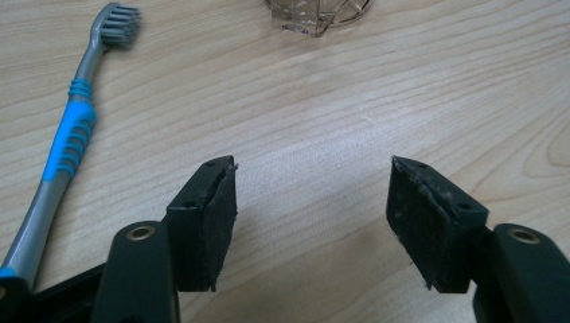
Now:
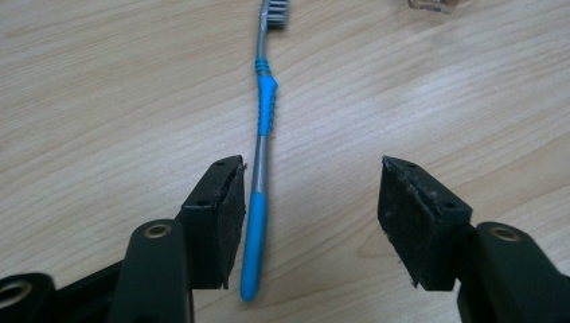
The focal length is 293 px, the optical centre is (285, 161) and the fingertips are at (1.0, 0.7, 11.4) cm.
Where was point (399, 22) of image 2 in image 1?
[270, 45]
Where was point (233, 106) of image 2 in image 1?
[34, 141]
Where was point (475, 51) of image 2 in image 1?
[351, 80]
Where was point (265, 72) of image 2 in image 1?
[80, 96]
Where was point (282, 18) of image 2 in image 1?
[121, 33]
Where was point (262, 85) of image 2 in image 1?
[67, 113]
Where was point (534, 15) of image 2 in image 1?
[415, 46]
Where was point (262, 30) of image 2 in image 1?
[92, 46]
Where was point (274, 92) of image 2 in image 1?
[90, 122]
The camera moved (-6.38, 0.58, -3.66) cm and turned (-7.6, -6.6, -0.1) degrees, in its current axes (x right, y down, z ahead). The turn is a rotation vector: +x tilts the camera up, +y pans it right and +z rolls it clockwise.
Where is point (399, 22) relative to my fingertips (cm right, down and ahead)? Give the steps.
Same point in image 1: (270, 45)
Lens distortion: small
Corrected for the turn = (270, 45) rotated by (7.6, 6.6, 0.1) degrees = (304, -3)
Parallax in x = 304 - 399 = -95 px
Pixels from centre = 304 - 285 = 19 px
Depth = (focal length * move right - pixels from centre * move ahead) / parallax = (293 * (-6.38) - 19 * (-3.66)) / (-95) = (-1869.34 - (-69.54)) / (-95) = -1799.8 / (-95) = 18.9 cm
Right of the camera ≈ 7.5 cm
Down from the camera ≈ -9.1 cm
From the fingertips = (right, down, depth) - fingertips = (7.5, -9.1, 18.9) - (1.0, 0.7, 11.4) = (6.5, -9.8, 7.5) cm
Is that point where the fingertips would close? no
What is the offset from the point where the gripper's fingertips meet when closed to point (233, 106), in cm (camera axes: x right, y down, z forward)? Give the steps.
Same point in image 1: (34, 141)
Lens distortion: small
Corrected for the turn = (34, 141) rotated by (7.6, 6.6, 0.1) degrees = (84, 104)
Parallax in x = 84 - 233 = -149 px
Pixels from centre = 84 - 285 = -201 px
Depth = (focal length * move right - pixels from centre * move ahead) / parallax = (293 * (-6.38) - (-201) * (-3.66)) / (-149) = (-1869.34 - 735.66) / (-149) = -2605 / (-149) = 17.5 cm
Right of the camera = (x - centre x) * depth / focal length = (233 - 285) * 17.5 / 293 = -3.1 cm
Down from the camera = (y - centre y) * depth / focal length = (106 - 161) * 17.5 / 293 = -3.3 cm
From the fingertips = (right, down, depth) - fingertips = (-3.1, -3.3, 17.5) - (1.0, 0.7, 11.4) = (-4.1, -4.0, 6.1) cm
Is that point where the fingertips would close? no
